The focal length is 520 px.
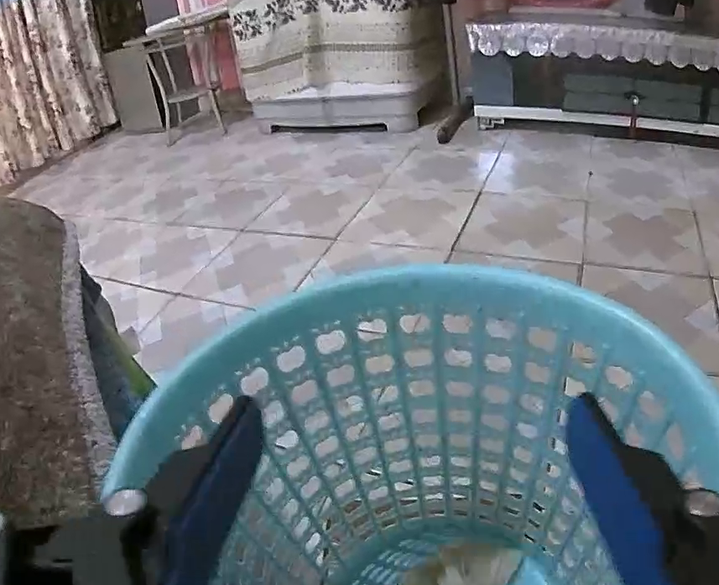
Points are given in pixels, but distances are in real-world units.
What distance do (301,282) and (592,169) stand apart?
93.5cm

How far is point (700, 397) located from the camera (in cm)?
16.3

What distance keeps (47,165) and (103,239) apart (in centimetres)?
133.5

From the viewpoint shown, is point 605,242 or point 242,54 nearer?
point 605,242

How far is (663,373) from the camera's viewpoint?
0.184 meters

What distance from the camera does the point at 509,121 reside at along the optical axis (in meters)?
1.760

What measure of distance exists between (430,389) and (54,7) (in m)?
2.933

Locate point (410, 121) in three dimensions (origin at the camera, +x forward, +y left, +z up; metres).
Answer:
(1.832, -0.183, 0.631)

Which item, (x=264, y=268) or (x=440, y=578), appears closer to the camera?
(x=440, y=578)

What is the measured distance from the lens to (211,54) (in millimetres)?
2335

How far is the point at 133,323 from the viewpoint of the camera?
1.146m

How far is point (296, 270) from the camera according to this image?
1.211m

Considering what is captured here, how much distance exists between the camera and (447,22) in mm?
1778

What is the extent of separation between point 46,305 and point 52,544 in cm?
33.2

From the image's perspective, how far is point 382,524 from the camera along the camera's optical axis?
33.6 cm

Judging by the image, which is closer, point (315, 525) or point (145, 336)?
point (315, 525)

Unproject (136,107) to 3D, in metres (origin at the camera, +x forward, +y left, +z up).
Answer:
(2.517, 1.243, 0.980)

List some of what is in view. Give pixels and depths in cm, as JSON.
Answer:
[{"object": "tiled floor", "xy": [495, 205], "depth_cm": 131.6}]
